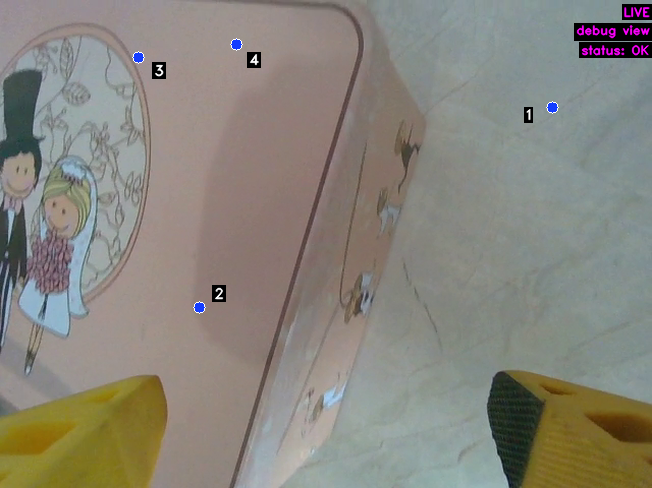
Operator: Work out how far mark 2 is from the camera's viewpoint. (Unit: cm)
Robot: 12.3 cm
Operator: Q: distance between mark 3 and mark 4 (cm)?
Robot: 4.2 cm
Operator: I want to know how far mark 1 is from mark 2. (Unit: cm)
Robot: 15.8 cm
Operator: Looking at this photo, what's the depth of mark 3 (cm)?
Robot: 13.9 cm
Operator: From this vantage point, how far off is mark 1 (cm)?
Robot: 16.3 cm
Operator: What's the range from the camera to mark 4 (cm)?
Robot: 12.1 cm
